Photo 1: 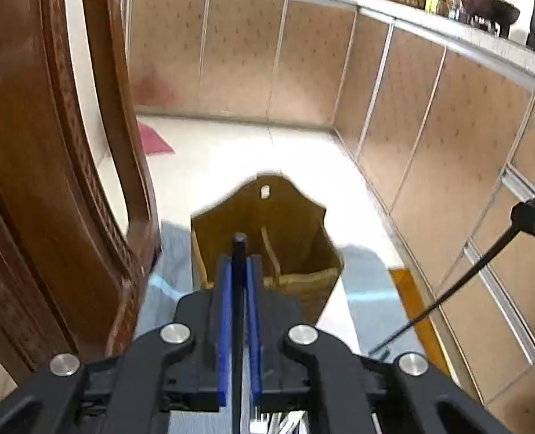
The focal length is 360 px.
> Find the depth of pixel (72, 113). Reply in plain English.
The depth is 20.5 centimetres.
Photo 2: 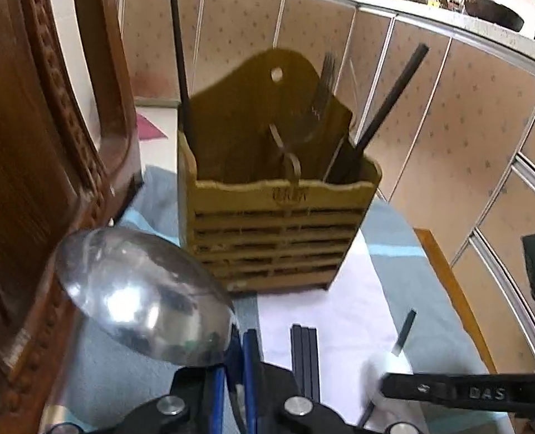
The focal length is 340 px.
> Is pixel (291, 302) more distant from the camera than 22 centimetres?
Yes.
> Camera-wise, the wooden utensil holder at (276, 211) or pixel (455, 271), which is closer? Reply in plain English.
It looks like the wooden utensil holder at (276, 211) is nearer.
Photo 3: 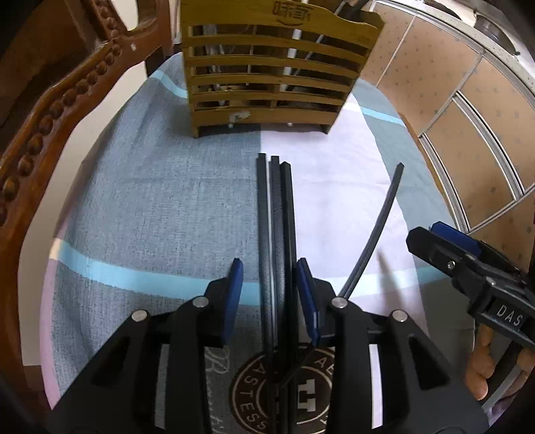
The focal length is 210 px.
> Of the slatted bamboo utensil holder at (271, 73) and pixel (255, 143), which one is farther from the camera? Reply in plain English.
Pixel (255, 143) is further.
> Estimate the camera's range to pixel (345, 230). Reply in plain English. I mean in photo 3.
Close to 14.6 centimetres.
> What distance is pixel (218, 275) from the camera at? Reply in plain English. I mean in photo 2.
It's 26.9 centimetres away.
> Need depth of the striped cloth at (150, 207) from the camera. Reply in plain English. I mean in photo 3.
I'd say 13.1 centimetres.
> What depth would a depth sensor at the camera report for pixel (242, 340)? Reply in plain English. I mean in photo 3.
Somewhere near 10.4 centimetres.
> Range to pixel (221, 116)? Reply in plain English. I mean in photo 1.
That's 184.7 centimetres.
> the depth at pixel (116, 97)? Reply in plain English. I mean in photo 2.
Depth: 27.9 centimetres.
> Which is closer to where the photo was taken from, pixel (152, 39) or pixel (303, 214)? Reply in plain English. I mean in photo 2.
pixel (303, 214)
